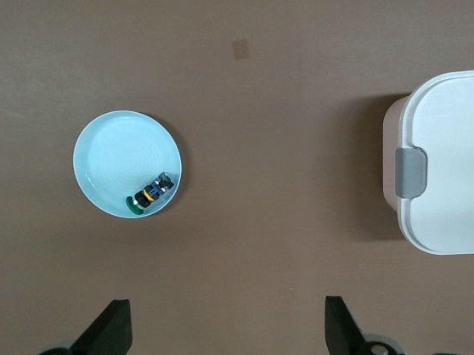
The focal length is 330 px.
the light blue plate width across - 0.185 m
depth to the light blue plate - 0.570 m
